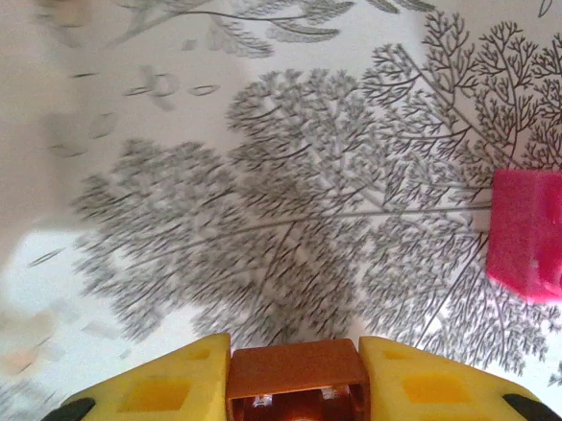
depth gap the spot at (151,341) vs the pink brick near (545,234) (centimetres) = 2.9
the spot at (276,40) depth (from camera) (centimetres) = 9.9
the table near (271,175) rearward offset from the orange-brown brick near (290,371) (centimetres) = 2.9
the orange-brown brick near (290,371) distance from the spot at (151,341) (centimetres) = 5.6
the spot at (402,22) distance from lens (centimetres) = 9.7
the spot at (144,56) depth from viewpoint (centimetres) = 10.0
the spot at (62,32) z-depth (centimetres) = 10.0
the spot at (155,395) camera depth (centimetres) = 7.2
